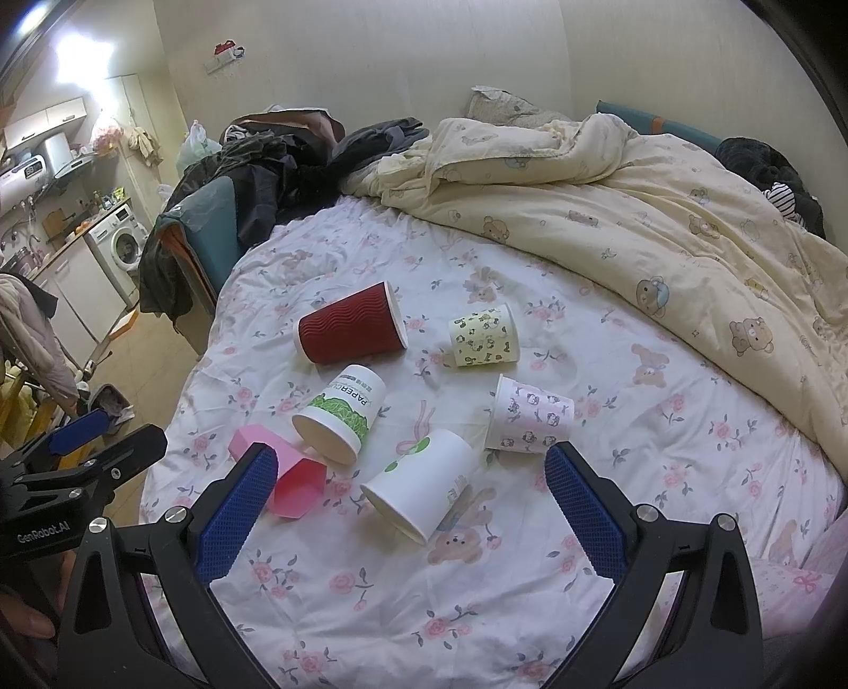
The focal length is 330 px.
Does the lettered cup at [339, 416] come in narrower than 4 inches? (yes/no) yes
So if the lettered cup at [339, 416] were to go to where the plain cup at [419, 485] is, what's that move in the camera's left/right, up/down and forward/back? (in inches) right: 2.6 inches / down: 1.6 inches / back: 2.1 inches
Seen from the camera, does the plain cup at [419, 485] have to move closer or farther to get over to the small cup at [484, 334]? farther
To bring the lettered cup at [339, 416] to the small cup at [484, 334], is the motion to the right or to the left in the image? right
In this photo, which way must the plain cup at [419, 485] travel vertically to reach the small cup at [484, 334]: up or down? up
